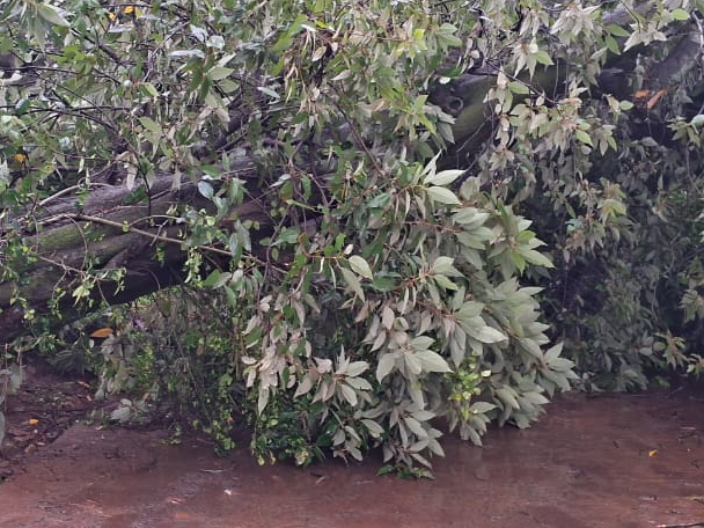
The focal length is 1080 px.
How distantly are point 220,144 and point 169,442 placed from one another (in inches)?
61.1

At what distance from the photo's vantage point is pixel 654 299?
21.0 ft

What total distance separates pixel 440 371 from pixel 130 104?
1.75m

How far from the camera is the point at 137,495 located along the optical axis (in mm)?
4739

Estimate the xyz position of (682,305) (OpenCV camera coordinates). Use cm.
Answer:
(182, 22, 607)

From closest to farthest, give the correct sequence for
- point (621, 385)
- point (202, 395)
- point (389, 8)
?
point (389, 8) < point (202, 395) < point (621, 385)

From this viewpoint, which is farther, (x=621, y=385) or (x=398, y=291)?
(x=621, y=385)

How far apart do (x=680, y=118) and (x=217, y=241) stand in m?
2.50

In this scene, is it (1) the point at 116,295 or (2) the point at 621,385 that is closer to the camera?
(1) the point at 116,295

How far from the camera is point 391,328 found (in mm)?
4515

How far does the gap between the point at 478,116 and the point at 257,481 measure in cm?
209

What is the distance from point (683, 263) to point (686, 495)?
195cm

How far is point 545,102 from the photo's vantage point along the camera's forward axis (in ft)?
17.3

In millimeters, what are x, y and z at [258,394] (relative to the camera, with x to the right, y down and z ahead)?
(-412, 571, 4759)

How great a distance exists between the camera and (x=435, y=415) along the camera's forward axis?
198 inches

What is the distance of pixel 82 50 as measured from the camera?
15.3ft

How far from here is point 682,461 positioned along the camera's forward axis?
5.21m

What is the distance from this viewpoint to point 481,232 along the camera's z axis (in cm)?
464

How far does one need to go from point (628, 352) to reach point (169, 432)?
2730mm

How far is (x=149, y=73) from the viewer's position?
4669mm

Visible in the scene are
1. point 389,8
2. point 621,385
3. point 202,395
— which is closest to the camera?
point 389,8

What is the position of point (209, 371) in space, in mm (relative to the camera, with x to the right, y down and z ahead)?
(-718, 535, 5407)

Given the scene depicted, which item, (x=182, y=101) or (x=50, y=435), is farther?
(x=50, y=435)
